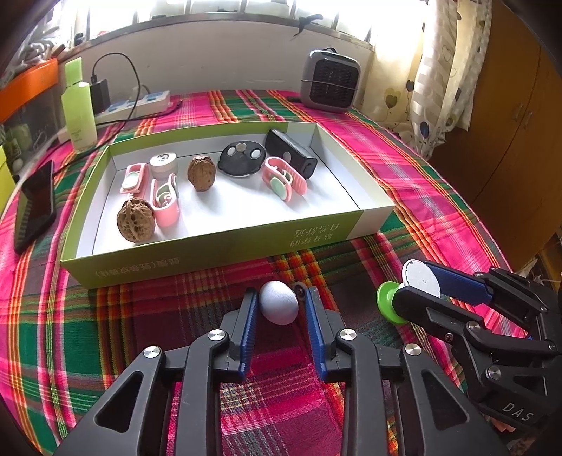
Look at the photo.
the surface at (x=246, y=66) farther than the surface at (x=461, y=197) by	0.160 m.
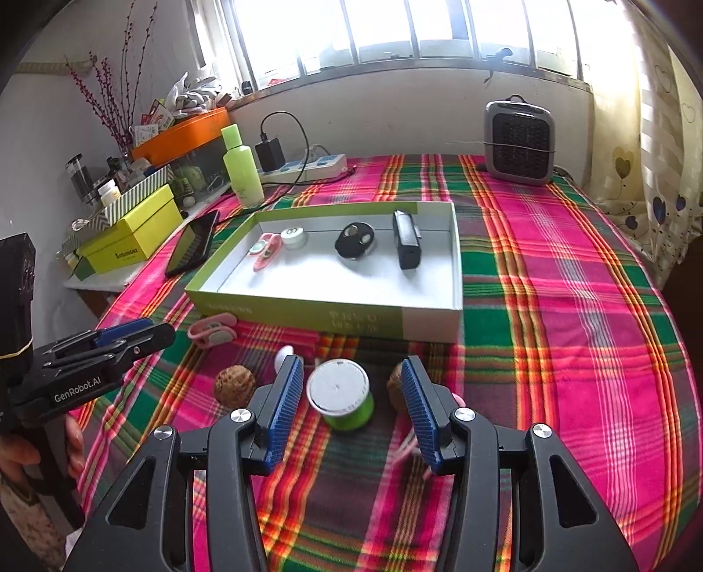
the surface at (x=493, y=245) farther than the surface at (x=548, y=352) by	0.093 m.
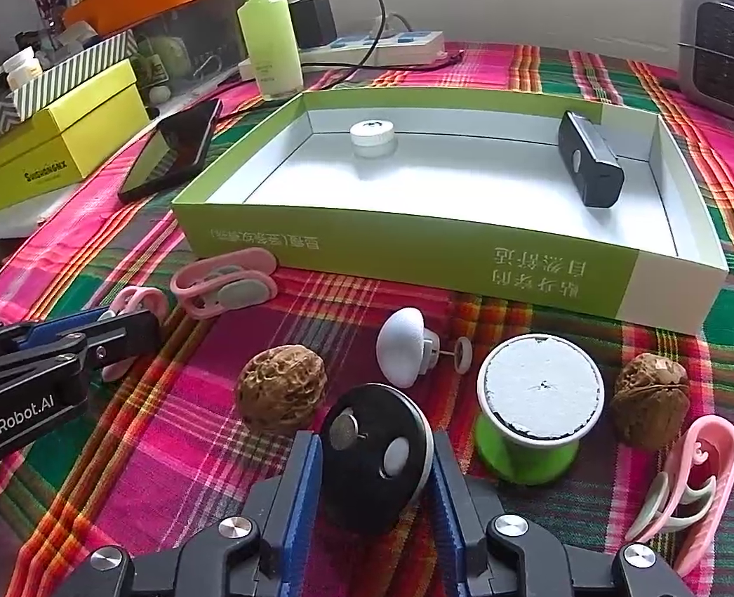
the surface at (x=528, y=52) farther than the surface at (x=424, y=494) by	0.327 m.
